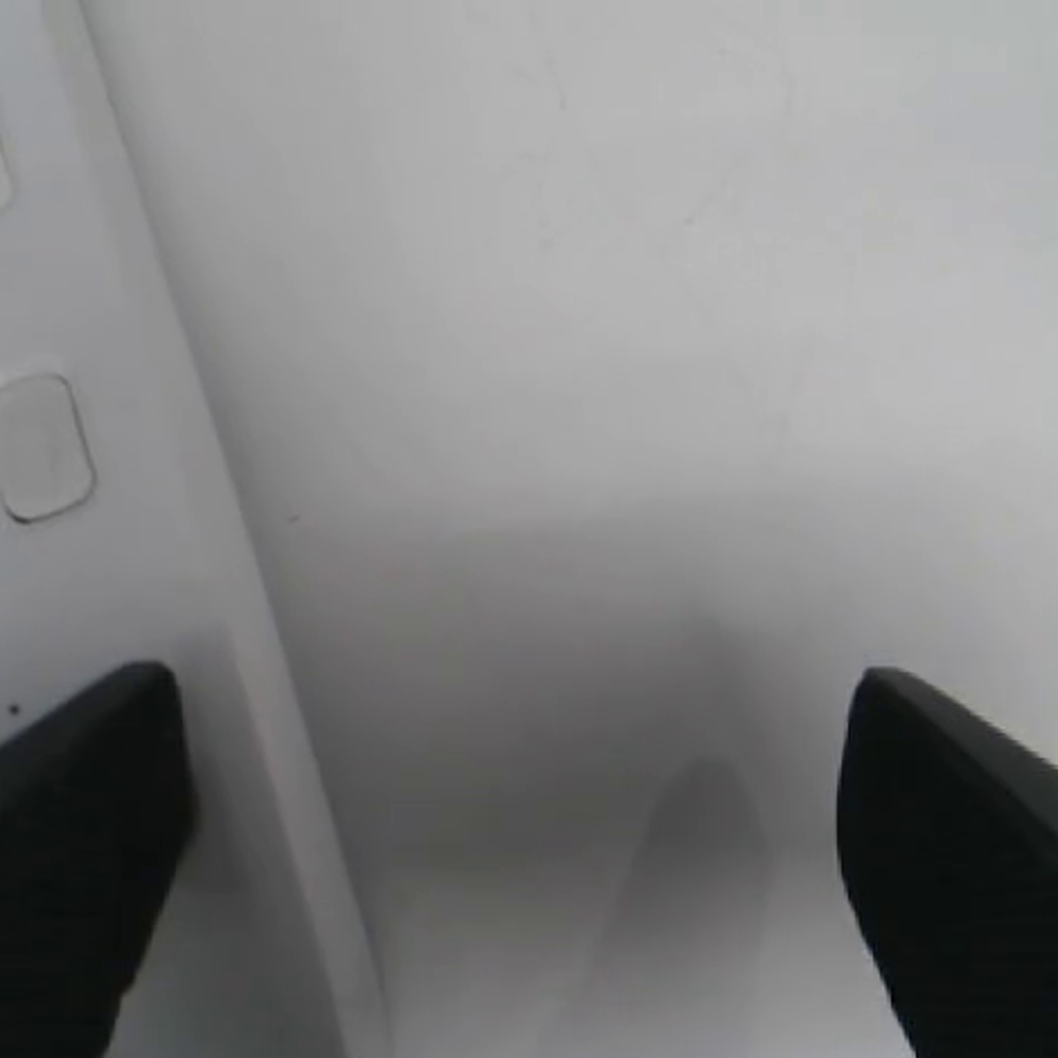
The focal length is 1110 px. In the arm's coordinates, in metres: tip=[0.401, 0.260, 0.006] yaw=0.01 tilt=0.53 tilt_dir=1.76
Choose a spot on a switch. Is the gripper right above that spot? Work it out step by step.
Switch: pixel (41, 463)
Where the gripper would land: (526, 780)
Offset right in the picture ≈ -0.057 m
Offset up in the picture ≈ 0.038 m
Picture right, in the arm's axes = (cos(yaw), sin(yaw)) = (cos(0.01), sin(0.01)) = (1.000, 0.010)
Picture up, in the arm's axes = (-sin(yaw), cos(yaw)) = (-0.010, 1.000)
Move = offset right * picture right + offset up * picture up = -0.057 * (1.000, 0.010) + 0.038 * (-0.010, 1.000) = (-0.057, 0.037) m
Target = tip + move = (0.401, 0.260) + (-0.057, 0.037) = (0.344, 0.297) m
Length of the move = sqrt((-0.057)^2 + 0.037^2) = 0.068 m
Lined up (within 0.02 m)? 0.068 >= 0.02, so no
